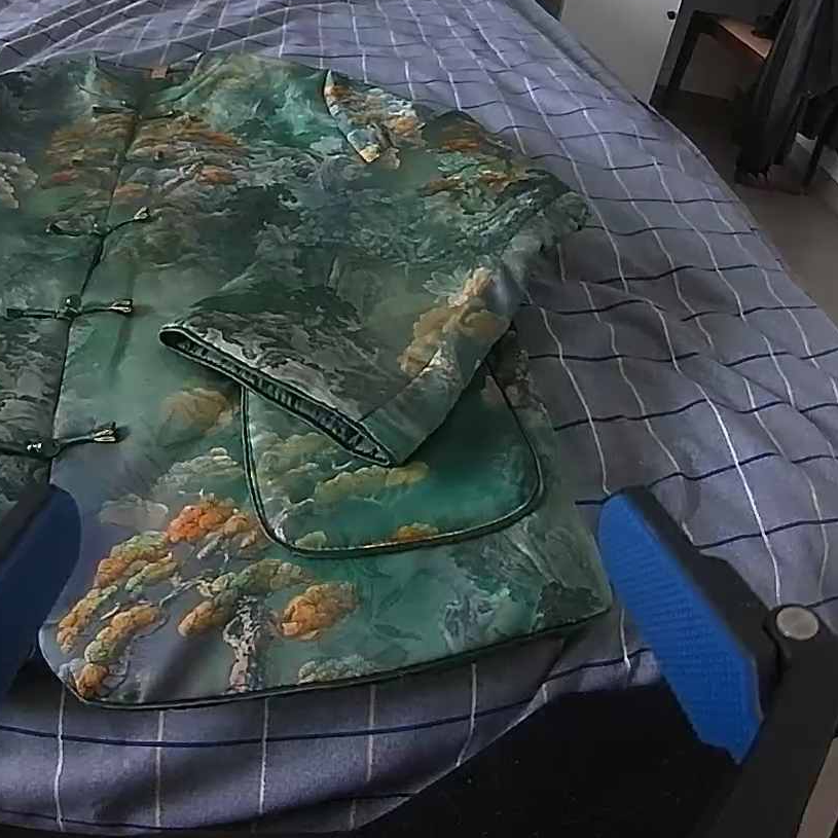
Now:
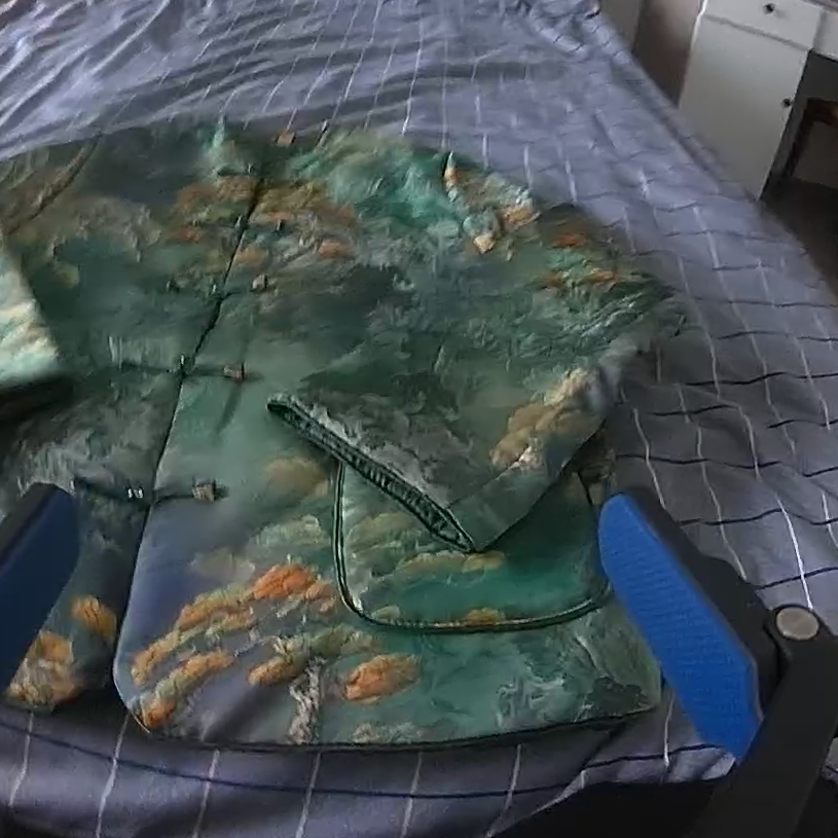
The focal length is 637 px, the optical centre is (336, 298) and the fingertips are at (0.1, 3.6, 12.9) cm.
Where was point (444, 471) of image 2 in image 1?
[352, 383]
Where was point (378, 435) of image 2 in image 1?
[278, 353]
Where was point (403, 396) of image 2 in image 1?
[300, 311]
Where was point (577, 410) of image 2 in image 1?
[484, 310]
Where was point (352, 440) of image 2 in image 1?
[251, 361]
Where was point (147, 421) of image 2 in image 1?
[38, 368]
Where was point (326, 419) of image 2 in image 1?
[222, 342]
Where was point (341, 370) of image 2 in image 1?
[233, 292]
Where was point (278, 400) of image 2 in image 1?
[170, 329]
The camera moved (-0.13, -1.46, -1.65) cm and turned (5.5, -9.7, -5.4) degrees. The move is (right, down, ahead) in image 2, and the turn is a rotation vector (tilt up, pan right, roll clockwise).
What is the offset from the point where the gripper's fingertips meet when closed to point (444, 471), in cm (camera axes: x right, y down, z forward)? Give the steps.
In image 1: (352, 383)
Lens distortion: too large to triangulate
Estimated depth ≈ 30.0 cm
Right of the camera ≈ 5.3 cm
Down from the camera ≈ 8.5 cm
Offset = (right, down, depth) − fingertips = (5.3, 8.5, 30.0) − (0.1, 3.6, 12.9) = (5.2, 4.9, 17.1) cm
Would the fingertips close on that exact spot? no
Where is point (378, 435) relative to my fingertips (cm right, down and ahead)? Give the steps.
In image 1: (278, 353)
Lens distortion: too large to triangulate
Estimated depth ≈ 31.9 cm
Right of the camera = (x − centre x) × depth / focal length = (378 − 336) × 31.9 / 637 = 2.1 cm
Down from the camera = (y − centre y) × depth / focal length = (435 − 298) × 31.9 / 637 = 6.9 cm
Offset = (right, down, depth) − fingertips = (2.1, 6.9, 31.9) − (0.1, 3.6, 12.9) = (2.0, 3.3, 19.0) cm
Would the fingertips close on that exact spot? no
